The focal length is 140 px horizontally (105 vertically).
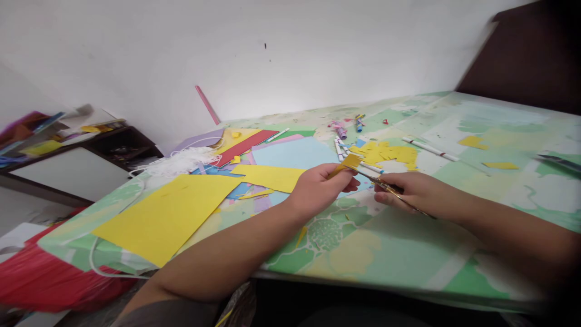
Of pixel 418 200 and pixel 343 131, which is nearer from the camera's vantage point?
pixel 418 200

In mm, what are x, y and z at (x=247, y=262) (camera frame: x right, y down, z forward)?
(-52, 151, 164)

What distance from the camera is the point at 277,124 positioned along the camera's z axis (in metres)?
0.667

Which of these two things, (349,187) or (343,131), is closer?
(349,187)

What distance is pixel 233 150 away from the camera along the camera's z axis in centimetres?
49.1

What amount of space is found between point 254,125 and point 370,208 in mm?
678

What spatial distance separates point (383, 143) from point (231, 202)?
0.421 meters

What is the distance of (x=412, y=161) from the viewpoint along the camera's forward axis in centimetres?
30.9

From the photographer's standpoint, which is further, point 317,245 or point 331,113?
point 331,113

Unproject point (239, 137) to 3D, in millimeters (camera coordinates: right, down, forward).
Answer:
(-217, -149, 589)

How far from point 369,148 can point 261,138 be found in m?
0.371

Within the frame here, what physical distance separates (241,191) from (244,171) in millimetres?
83

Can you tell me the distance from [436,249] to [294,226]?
0.180m

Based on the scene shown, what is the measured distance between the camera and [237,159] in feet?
1.410

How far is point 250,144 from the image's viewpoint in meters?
0.513

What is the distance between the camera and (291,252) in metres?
0.200

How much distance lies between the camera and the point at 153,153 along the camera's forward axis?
120.1 cm

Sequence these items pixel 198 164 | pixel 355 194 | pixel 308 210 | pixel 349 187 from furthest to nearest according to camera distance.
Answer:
pixel 198 164 → pixel 355 194 → pixel 349 187 → pixel 308 210

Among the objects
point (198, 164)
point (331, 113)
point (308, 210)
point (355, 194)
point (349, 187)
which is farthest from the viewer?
point (331, 113)

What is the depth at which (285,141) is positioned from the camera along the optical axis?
0.491m

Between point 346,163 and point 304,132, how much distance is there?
37.8cm

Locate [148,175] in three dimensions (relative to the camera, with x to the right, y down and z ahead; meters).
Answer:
(-0.464, 0.049, 0.459)

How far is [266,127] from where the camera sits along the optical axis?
2.158ft
